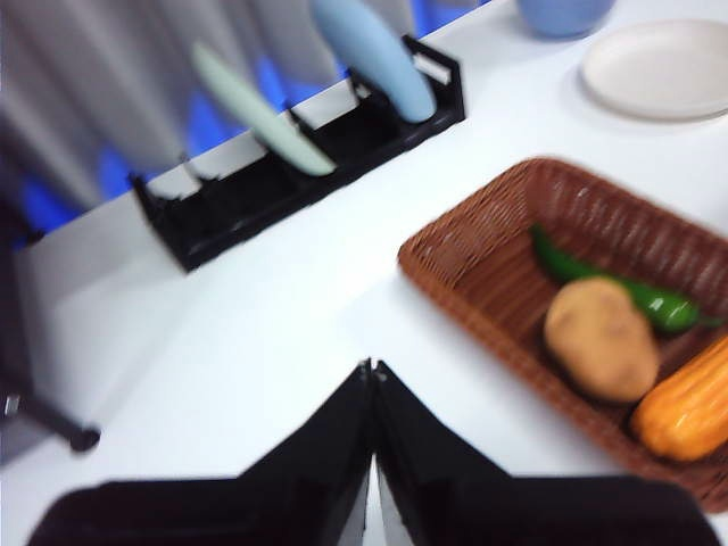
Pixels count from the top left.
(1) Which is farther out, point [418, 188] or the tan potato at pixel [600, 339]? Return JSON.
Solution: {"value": "point [418, 188]"}
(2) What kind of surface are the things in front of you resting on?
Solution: They are resting on a plain white tabletop.
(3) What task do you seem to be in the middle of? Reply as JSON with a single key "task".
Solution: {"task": "possibly picking up or placing items on a tabletop; the gripper appears empty"}
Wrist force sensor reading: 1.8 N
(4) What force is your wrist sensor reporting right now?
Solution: My wrist force sensor is reporting 1.8 N.
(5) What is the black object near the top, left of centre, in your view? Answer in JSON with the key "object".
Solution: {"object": "black dish rack"}
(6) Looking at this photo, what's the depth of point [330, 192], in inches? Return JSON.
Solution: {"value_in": 24.6}
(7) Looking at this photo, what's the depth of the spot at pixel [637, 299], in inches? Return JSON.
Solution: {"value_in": 16.0}
